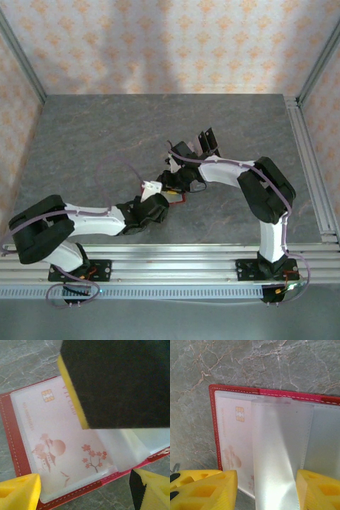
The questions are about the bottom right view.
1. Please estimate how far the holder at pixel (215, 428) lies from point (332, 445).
114 millimeters or so.
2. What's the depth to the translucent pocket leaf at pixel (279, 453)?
Around 88 millimeters.
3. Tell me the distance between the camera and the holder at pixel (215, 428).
150 millimeters.
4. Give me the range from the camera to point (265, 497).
103 millimeters from the camera.
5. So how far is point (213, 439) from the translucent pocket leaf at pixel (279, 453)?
It comes to 101 millimeters.
